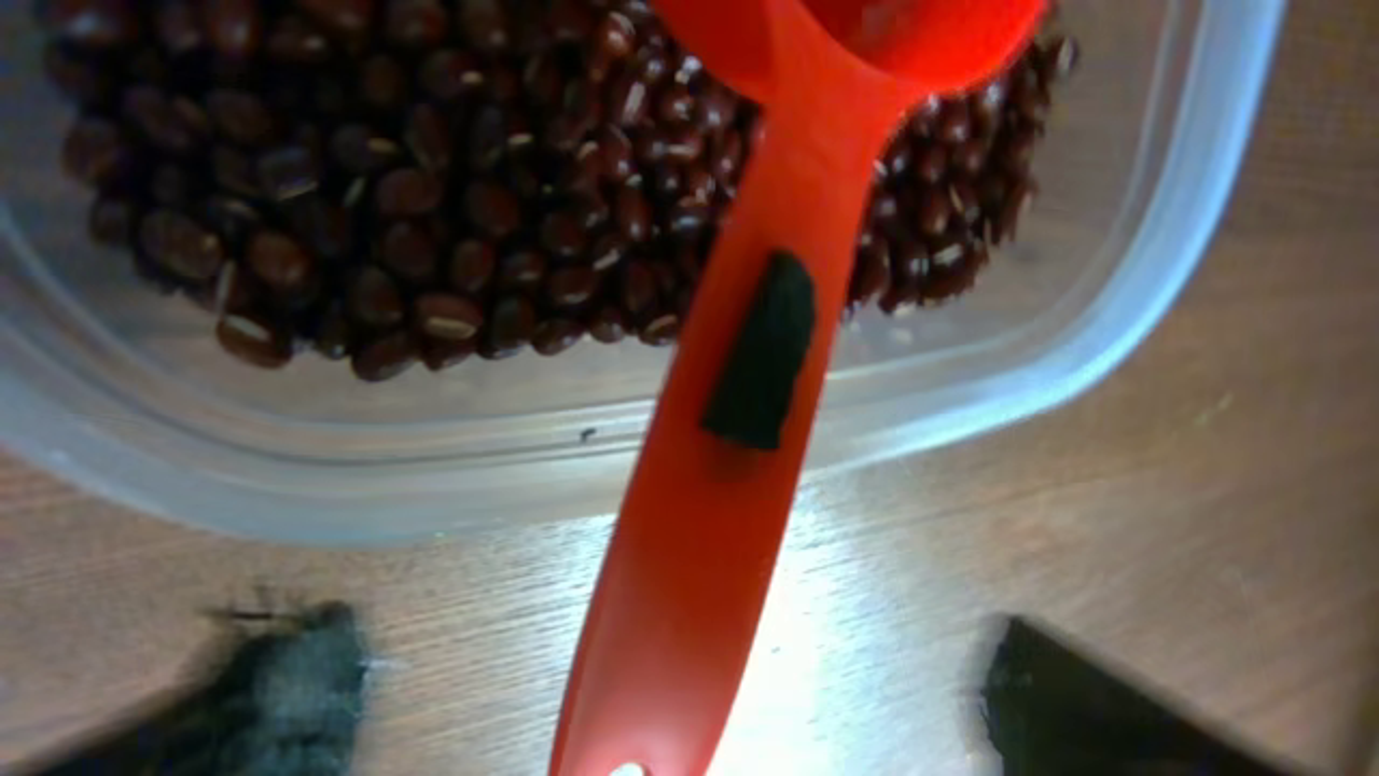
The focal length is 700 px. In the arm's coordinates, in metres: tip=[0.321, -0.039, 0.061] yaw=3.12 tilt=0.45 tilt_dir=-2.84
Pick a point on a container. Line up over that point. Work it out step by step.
Container: pixel (285, 455)
Going straight down, the gripper lands at: (567, 478)
Gap right in the picture ≈ -0.043 m
Gap up in the picture ≈ 0.035 m
Picture right, in the arm's axes = (cos(yaw), sin(yaw)) = (cos(3.12), sin(3.12)) = (-1.000, 0.022)
Picture up, in the arm's axes = (-sin(yaw), cos(yaw)) = (-0.022, -1.000)
Move = gap right × picture right + gap up × picture up = -0.043 × (-1.000, 0.022) + 0.035 × (-0.022, -1.000) = (0.042, -0.036) m
New position = tip + move = (0.321, -0.039) + (0.042, -0.036) = (0.363, -0.075) m
Length of the move = √(0.042² + (-0.036)²) = 0.055 m
Lined up already (within 0.02 m)? 0.055 ≥ 0.02, so no
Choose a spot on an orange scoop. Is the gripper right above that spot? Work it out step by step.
Orange scoop: pixel (850, 72)
Going straight down, the gripper lands at: (567, 478)
Gap right in the picture ≈ 0.013 m
Gap up in the picture ≈ 0.070 m
Picture right, in the arm's axes = (cos(yaw), sin(yaw)) = (cos(3.12), sin(3.12)) = (-1.000, 0.022)
Picture up, in the arm's axes = (-sin(yaw), cos(yaw)) = (-0.022, -1.000)
Move = gap right × picture right + gap up × picture up = 0.013 × (-1.000, 0.022) + 0.070 × (-0.022, -1.000) = (-0.015, -0.070) m
New position = tip + move = (0.321, -0.039) + (-0.015, -0.070) = (0.306, -0.109) m
Length of the move = √((-0.015)² + (-0.070)²) = 0.072 m
Lined up (within 0.02 m)? 0.072 ≥ 0.02, so no
